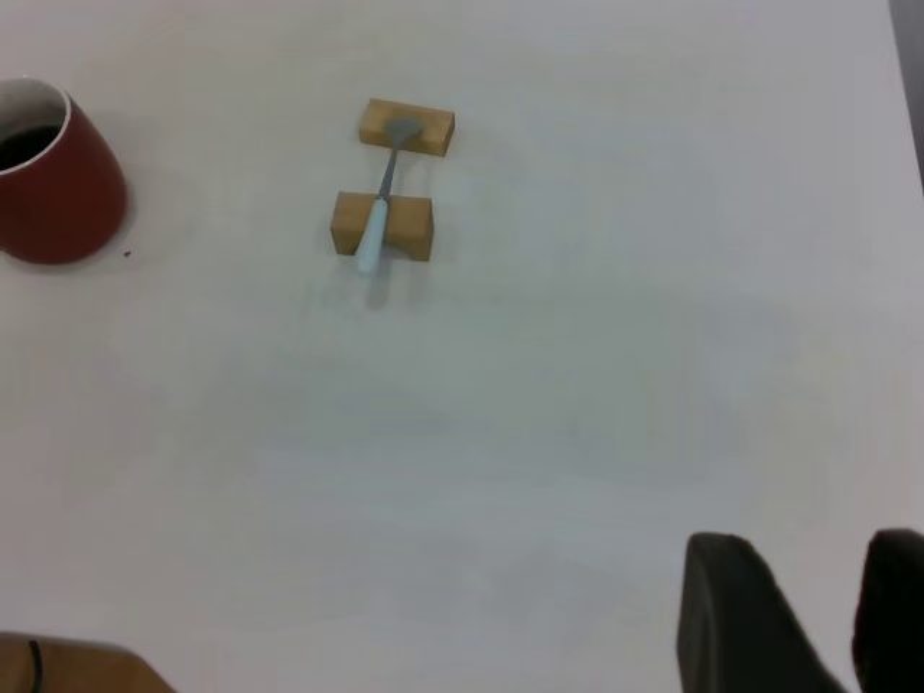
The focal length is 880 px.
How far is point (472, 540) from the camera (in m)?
0.481
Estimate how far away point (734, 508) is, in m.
0.488
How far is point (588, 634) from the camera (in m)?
0.456
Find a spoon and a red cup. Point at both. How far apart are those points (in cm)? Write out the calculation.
Spoon: pixel (399, 129), depth ≈ 61.8 cm
Red cup: pixel (65, 194), depth ≈ 53.0 cm
Difference across the image ≈ 20.3 cm
Depth difference = 61.8 − 53.0 = 8.8 cm
Distance = √(difference across the image² + depth difference²) = √(20.3² + 8.8²) = 22.1 cm
